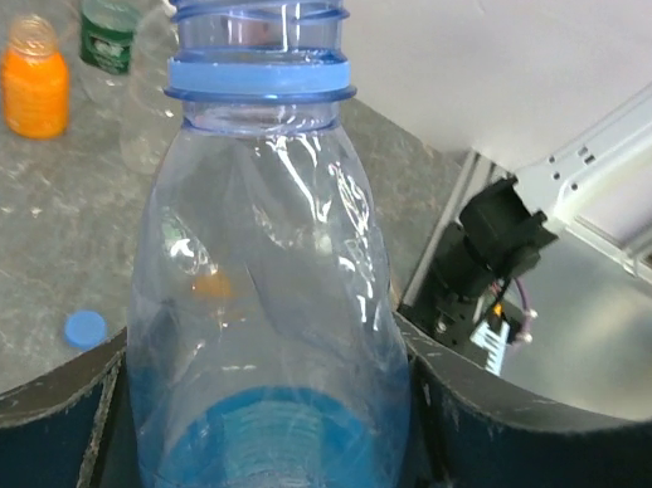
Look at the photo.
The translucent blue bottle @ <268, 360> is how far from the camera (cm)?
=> 8.4 centimeters
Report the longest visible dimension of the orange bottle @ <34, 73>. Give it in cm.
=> 12.0 centimeters
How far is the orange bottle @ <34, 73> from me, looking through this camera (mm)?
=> 464 millimeters
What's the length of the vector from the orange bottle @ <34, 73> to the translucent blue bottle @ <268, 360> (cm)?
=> 48.1 centimeters
